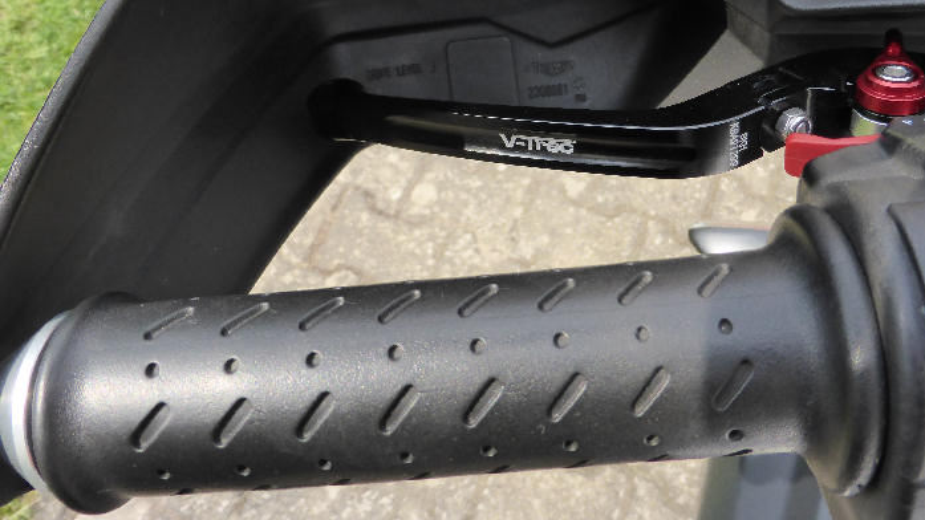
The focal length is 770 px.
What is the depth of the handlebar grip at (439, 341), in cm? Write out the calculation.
Opposite edges: (10, 369), (878, 347)
Actual size ~ 15.3 cm
Apparent size = sqrt((878 - 10)**2 + (369 - 347)**2) = 868 px
Depth = focal length * actual size / apparent size = 770 * 15.3 / 868 = 13.6 cm
